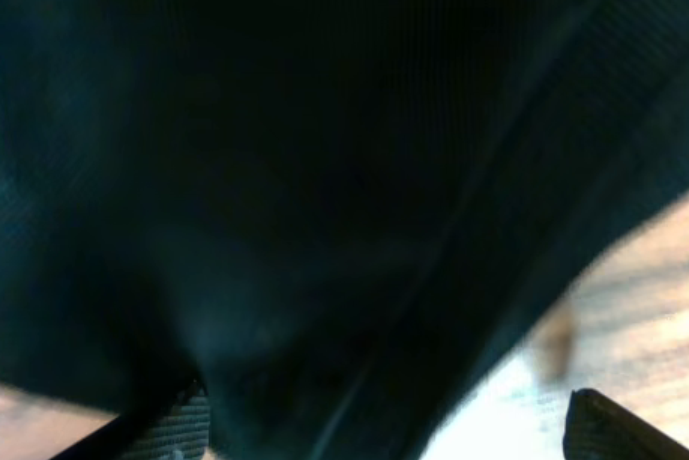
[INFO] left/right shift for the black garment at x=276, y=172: left 19 mm
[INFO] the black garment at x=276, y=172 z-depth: 86 mm
